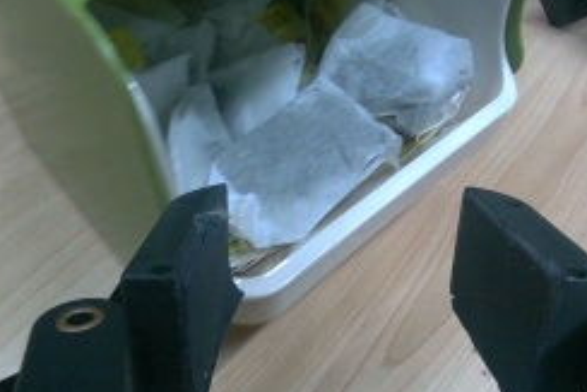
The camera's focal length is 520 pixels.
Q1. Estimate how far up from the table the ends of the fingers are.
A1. The tips are 0.087 m up.

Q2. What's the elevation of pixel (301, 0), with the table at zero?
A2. It's 0.065 m up.

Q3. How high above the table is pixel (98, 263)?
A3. It's 0.000 m up.

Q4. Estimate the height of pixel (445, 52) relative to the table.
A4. It's 0.069 m up.

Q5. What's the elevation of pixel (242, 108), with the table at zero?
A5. It's 0.057 m up.

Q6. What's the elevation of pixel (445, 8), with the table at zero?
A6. Its height is 0.074 m.

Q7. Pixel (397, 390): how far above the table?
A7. It's 0.000 m up.

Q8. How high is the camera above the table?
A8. The camera is at 0.184 m.

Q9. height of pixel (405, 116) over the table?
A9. Its height is 0.059 m.

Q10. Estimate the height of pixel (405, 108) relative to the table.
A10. Its height is 0.061 m.

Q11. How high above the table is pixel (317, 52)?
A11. It's 0.058 m up.

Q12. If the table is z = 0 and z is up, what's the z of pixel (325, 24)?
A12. Its height is 0.063 m.

